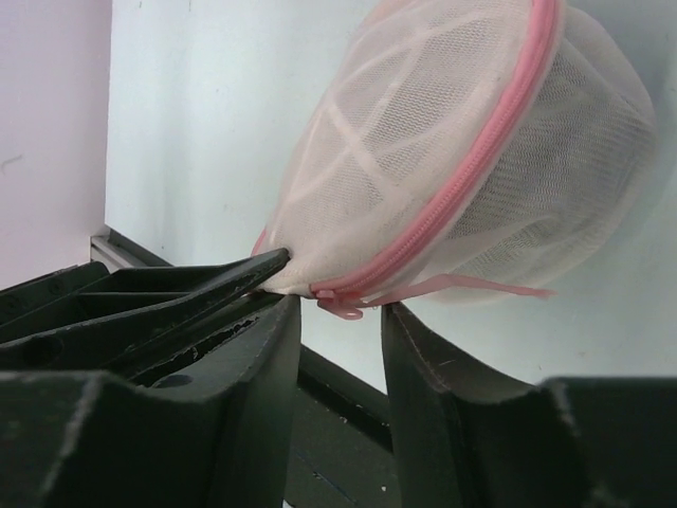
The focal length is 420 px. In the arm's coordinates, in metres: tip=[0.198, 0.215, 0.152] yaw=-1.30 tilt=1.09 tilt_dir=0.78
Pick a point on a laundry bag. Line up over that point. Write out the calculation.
Laundry bag: at (473, 152)
Going straight down, the gripper lands at: (340, 303)
Error right in the picture ~ 0.047 m
Error up in the picture ~ 0.048 m
Picture right, in the arm's axes = (cos(yaw), sin(yaw)) = (cos(-1.30), sin(-1.30)) = (0.267, -0.964)
Picture up, in the arm's axes = (-sin(yaw), cos(yaw)) = (0.964, 0.267)
Move = error right * picture right + error up * picture up = 0.047 * (0.267, -0.964) + 0.048 * (0.964, 0.267) = (0.059, -0.032) m
Goal = tip + move = (0.198, 0.215) + (0.059, -0.032) = (0.257, 0.183) m
Distance to move = sqrt(0.059**2 + (-0.032)**2) = 0.067 m
Already lined up (within 0.02 m)? 0.067 >= 0.02, so no
